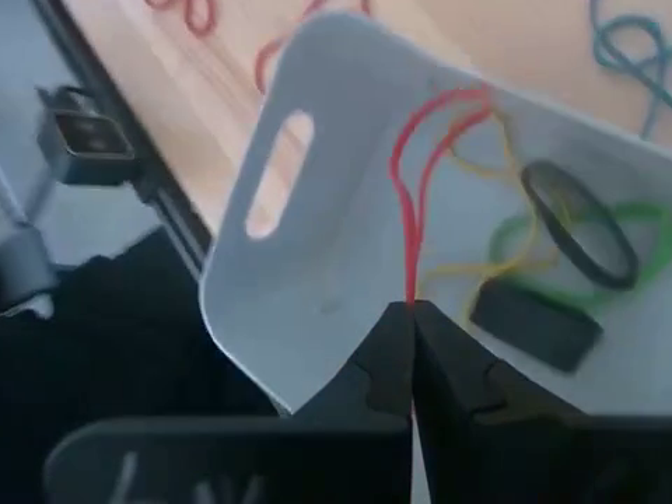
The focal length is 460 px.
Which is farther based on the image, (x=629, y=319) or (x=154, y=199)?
(x=154, y=199)

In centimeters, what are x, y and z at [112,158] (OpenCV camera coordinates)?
(-14.8, -6.2, 31.3)

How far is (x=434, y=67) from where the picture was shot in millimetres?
170

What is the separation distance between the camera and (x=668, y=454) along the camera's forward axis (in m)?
0.033

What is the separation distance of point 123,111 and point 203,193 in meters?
0.106

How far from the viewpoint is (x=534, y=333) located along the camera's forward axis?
17.2 cm

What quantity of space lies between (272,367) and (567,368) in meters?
0.117

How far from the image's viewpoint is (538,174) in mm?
188

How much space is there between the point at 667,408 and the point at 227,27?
1.002 ft

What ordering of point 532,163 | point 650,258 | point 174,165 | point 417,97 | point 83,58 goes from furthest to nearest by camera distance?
point 83,58 > point 174,165 > point 417,97 > point 532,163 > point 650,258

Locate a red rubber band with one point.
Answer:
(415, 167)

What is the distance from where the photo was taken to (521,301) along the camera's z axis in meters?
0.174

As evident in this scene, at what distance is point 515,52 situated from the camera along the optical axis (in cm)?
19.0

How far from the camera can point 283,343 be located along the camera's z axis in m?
0.209

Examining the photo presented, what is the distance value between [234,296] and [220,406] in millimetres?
156

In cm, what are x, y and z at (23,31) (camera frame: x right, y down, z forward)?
(-28.0, -19.8, 42.5)

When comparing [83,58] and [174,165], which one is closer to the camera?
[174,165]

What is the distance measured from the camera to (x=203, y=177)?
31.3 cm
